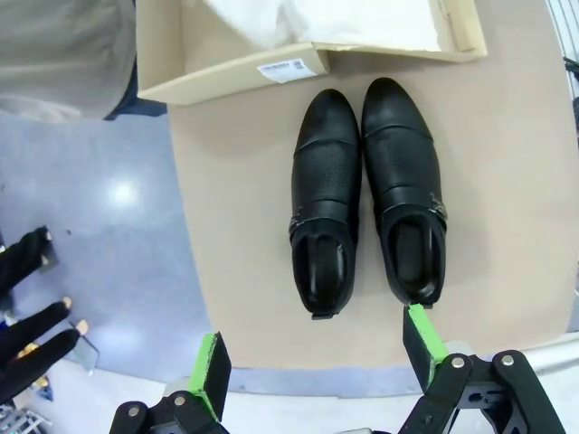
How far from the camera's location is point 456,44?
34.4 centimetres

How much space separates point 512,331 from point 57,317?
2356 mm

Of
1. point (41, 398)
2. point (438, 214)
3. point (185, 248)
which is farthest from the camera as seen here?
point (41, 398)

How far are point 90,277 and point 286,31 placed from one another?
1.889 metres

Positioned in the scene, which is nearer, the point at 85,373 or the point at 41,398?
the point at 85,373

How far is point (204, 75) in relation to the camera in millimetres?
315

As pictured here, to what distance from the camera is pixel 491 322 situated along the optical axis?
414mm

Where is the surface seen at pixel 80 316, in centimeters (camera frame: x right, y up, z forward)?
(-146.2, -55.7, 183.2)

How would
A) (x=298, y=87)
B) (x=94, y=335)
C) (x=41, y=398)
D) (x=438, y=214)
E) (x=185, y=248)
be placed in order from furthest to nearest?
(x=41, y=398) > (x=94, y=335) > (x=185, y=248) > (x=298, y=87) > (x=438, y=214)

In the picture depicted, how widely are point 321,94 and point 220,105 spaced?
14.9 centimetres

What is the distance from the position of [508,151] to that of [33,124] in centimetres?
245.4

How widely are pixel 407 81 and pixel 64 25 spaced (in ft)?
1.693

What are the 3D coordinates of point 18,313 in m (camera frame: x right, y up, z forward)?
(-2.452, -0.695, 2.082)

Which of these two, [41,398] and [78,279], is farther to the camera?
[41,398]

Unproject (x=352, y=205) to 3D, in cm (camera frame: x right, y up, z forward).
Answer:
(6.2, 3.2, 35.7)

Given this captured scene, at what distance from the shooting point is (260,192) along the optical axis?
448 mm

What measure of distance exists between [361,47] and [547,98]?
0.280 meters

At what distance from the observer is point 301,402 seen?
1.508 metres

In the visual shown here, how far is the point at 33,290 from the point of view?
1918mm

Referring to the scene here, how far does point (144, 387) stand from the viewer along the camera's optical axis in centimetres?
179.0

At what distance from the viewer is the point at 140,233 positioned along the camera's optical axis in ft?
5.056

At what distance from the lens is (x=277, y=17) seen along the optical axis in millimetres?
376

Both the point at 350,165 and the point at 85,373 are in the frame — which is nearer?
the point at 350,165
